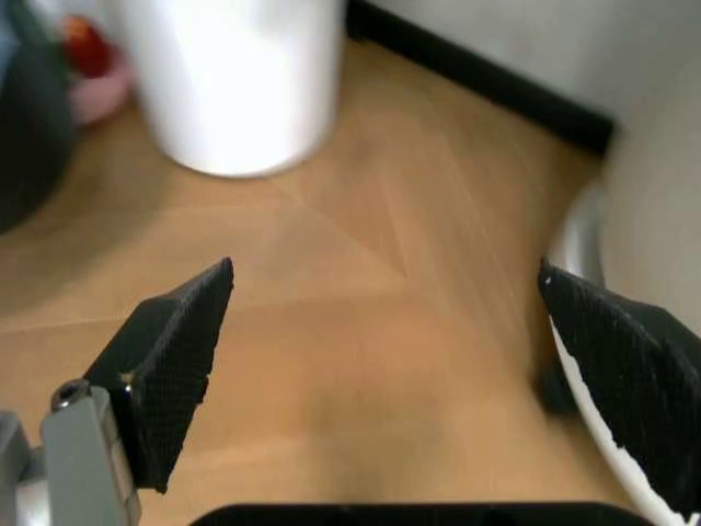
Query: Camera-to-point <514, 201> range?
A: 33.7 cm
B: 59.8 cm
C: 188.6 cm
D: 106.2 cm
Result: B
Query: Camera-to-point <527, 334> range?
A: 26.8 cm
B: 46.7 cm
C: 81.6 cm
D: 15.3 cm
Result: B
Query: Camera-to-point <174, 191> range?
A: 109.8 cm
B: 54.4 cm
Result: B
